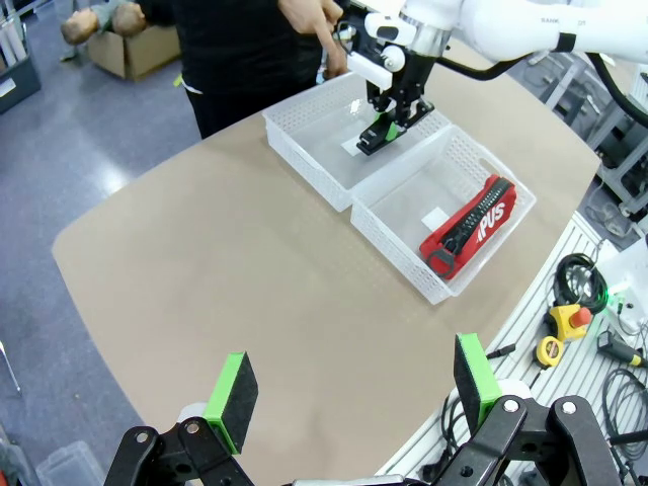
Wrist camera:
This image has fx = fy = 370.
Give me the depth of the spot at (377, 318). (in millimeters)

531

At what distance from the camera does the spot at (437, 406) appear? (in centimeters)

48.0

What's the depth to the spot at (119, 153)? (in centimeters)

170.5

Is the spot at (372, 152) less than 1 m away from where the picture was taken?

yes

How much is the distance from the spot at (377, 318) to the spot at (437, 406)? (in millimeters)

160

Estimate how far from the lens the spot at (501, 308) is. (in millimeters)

568

